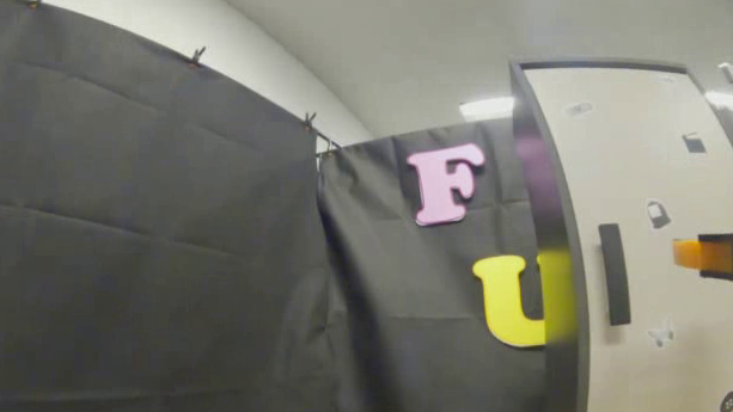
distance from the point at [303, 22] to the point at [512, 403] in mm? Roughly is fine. 2644
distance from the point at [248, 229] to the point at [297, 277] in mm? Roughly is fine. 252
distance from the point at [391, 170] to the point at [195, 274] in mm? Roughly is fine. 925
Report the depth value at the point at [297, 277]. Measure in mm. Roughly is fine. 1169
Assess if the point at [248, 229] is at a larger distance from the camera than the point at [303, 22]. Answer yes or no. No.
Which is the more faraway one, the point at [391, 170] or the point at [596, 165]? point at [391, 170]
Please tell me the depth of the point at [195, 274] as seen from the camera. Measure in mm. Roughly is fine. 814
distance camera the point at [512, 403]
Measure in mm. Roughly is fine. 902
